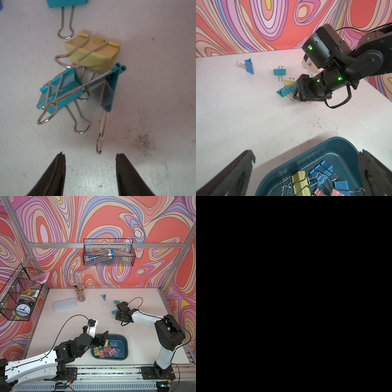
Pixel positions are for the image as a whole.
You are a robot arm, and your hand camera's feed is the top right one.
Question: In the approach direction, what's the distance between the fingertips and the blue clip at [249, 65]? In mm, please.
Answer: 384

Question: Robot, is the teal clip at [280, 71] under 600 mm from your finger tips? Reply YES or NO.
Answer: YES

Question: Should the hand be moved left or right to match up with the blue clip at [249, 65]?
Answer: left

